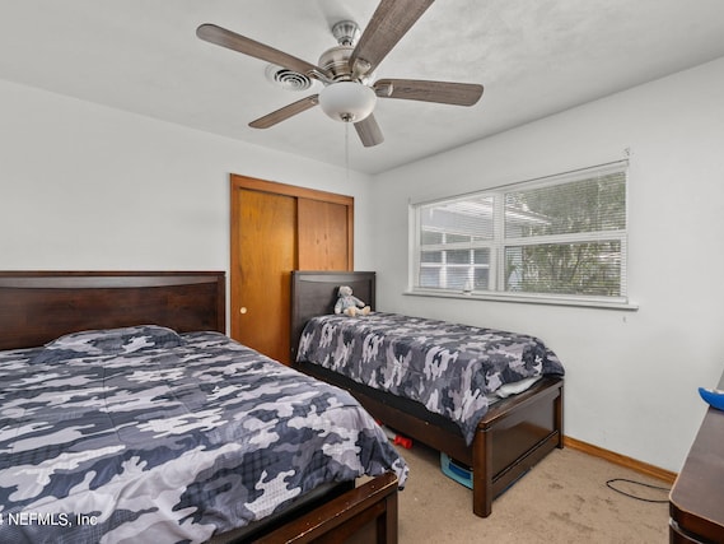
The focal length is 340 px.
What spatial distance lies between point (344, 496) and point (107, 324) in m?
2.18

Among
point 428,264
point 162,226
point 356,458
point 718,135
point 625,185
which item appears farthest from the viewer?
point 428,264

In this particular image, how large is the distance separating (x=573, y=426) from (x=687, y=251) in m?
1.38

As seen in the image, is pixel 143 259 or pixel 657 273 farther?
pixel 143 259

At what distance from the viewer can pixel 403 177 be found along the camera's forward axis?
3827 millimetres

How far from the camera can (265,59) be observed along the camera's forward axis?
142 centimetres

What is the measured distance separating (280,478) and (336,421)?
0.26 metres

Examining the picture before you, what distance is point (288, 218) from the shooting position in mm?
3525

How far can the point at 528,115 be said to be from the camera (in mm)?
2600

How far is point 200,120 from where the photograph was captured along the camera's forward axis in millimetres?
2735

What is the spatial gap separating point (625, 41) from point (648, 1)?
0.28 meters

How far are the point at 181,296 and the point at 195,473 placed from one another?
2.13 meters

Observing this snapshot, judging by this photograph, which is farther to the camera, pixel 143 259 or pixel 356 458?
pixel 143 259

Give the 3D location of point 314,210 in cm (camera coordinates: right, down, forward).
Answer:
(-50, -66, 370)

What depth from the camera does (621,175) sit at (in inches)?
91.2

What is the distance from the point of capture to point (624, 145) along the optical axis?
2261mm

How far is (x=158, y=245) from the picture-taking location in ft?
8.95

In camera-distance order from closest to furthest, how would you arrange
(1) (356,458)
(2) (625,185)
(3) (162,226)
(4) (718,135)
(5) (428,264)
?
(1) (356,458), (4) (718,135), (2) (625,185), (3) (162,226), (5) (428,264)

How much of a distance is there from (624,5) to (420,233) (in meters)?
2.43

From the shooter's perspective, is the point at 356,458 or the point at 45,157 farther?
the point at 45,157

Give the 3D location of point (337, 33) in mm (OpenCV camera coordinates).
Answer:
(-116, -1159, 1671)

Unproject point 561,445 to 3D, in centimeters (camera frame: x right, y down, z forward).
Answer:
(146, 126, 249)

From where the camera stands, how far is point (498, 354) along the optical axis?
6.86ft
